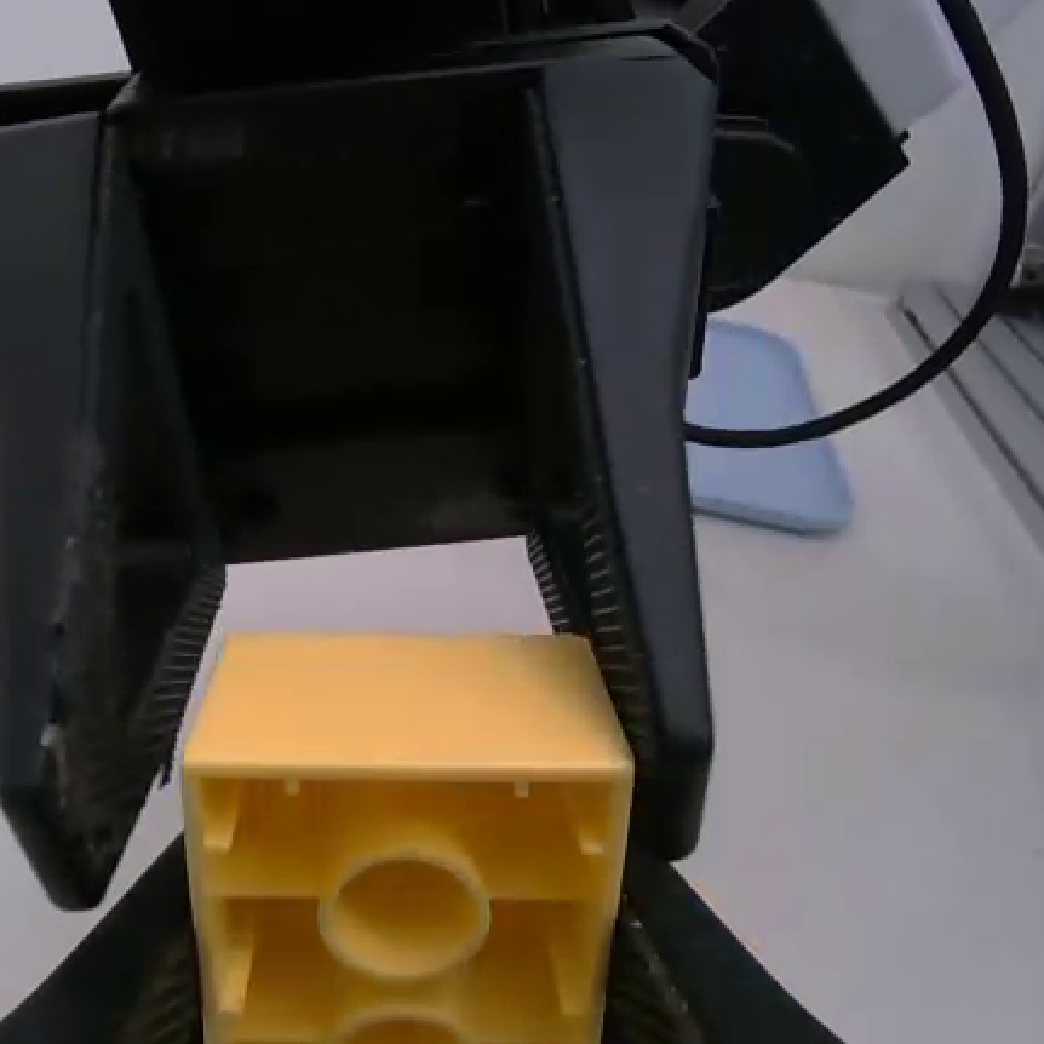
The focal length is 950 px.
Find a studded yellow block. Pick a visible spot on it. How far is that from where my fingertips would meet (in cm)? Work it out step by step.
Where the fingertips would meet: pixel (403, 858), depth: about 9.5 cm
Studded yellow block: pixel (408, 802), depth: about 7.0 cm
Forward = object depth - fingertip depth = 7.0 - 9.5 = -2.5 cm
Right of the fingertips: about 0.0 cm
Down from the fingertips: about -1.3 cm
Total distance = sqrt(forward^2 + right^2 + down^2) = sqrt((-2.5)^2 + 0.0^2 + (-1.3)^2) = 2.8 cm
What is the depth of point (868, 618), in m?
0.47
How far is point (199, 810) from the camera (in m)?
0.07
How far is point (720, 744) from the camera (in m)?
0.38
